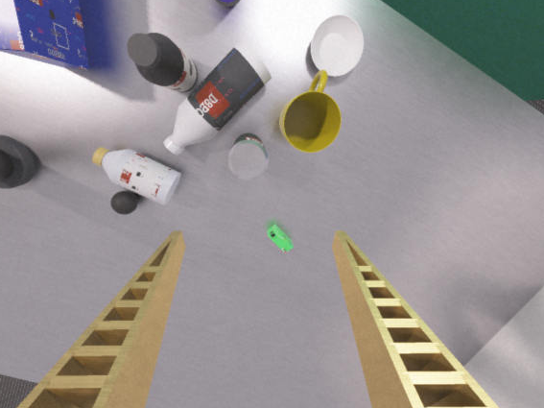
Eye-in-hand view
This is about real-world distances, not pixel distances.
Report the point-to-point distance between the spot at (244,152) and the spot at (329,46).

23.9 centimeters

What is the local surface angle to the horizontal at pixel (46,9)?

90°

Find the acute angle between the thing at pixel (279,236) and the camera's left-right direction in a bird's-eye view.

49°

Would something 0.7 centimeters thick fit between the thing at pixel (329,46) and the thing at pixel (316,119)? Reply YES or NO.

YES

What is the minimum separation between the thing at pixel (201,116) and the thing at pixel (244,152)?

2.9 centimeters

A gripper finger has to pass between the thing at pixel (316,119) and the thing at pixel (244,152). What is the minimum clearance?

3.3 centimeters

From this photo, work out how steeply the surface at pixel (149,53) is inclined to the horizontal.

0°

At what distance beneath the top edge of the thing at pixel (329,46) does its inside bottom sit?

1.8 centimeters

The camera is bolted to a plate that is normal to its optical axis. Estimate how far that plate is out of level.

21°

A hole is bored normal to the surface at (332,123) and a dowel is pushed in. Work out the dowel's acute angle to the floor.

2°

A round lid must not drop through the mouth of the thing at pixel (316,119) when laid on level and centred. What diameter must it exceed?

8.0 centimeters

